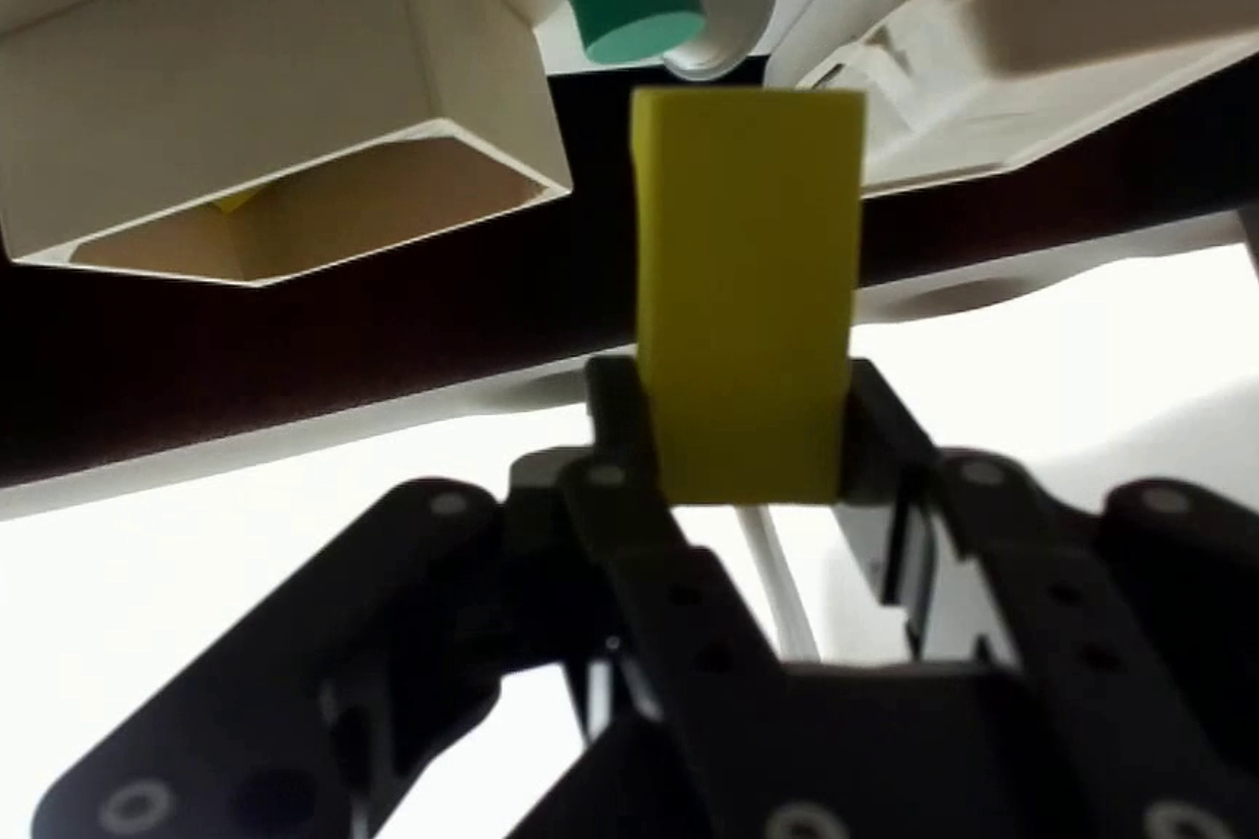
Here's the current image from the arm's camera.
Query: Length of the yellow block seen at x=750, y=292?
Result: Around 6.0 centimeters, longest side.
